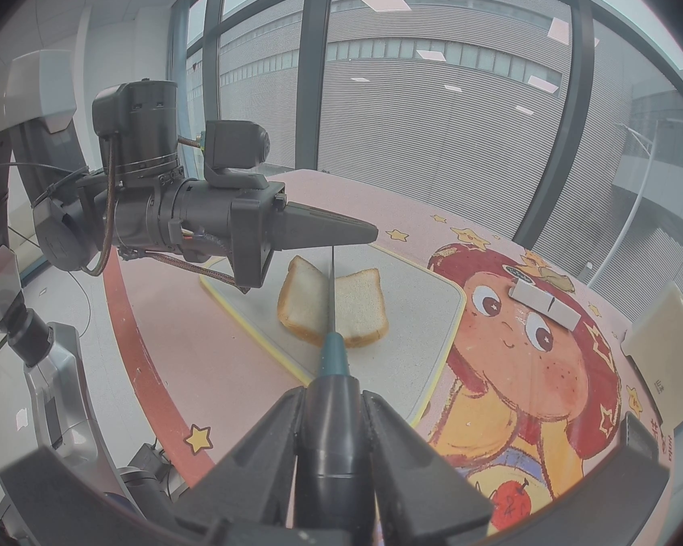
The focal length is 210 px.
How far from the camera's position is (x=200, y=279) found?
0.654 ft

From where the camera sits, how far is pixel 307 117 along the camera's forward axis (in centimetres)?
121.2

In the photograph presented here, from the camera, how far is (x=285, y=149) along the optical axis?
1534 mm

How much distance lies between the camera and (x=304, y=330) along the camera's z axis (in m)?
0.150

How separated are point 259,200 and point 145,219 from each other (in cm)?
9.6

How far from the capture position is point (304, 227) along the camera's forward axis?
152 millimetres

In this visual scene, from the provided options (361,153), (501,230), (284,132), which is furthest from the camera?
(284,132)

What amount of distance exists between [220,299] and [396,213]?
34.7 centimetres

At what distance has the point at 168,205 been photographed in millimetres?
113

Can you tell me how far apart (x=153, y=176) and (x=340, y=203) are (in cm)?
33.9

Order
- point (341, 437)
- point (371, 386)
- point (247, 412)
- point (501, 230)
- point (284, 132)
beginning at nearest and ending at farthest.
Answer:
point (341, 437), point (247, 412), point (371, 386), point (501, 230), point (284, 132)

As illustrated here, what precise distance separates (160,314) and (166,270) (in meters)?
0.074

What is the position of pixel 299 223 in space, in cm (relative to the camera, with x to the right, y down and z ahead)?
(-3.1, -3.6, 15.1)

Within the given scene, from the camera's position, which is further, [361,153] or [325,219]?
[361,153]

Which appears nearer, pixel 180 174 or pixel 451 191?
pixel 180 174

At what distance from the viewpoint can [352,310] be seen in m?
0.165

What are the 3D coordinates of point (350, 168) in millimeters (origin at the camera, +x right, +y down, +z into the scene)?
(62, -712, 1354)

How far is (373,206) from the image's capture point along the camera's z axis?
421 mm

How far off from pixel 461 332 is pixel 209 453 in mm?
228

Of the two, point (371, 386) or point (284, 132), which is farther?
point (284, 132)

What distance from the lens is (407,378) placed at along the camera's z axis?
144 millimetres

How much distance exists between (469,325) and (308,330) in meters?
0.164

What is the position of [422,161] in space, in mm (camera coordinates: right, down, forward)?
(458, -637, 1081)
